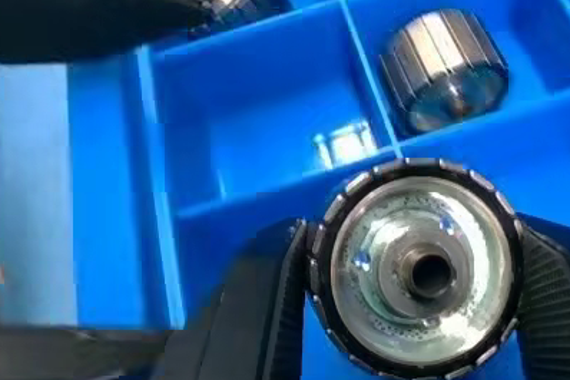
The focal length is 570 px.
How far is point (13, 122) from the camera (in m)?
0.201
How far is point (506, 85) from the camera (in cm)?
15.4
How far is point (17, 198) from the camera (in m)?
0.188
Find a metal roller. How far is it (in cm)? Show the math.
Location: (444, 68)
Edge pixels: (391, 90), (495, 47)
Span in the image = sqrt((495 - 391)**2 + (90 - 47)**2) = 113 px
Actual span ~ 3.0 cm
Depth = focal length * actual span / span in the image = 570 * 3.0 / 113 = 15.1 cm
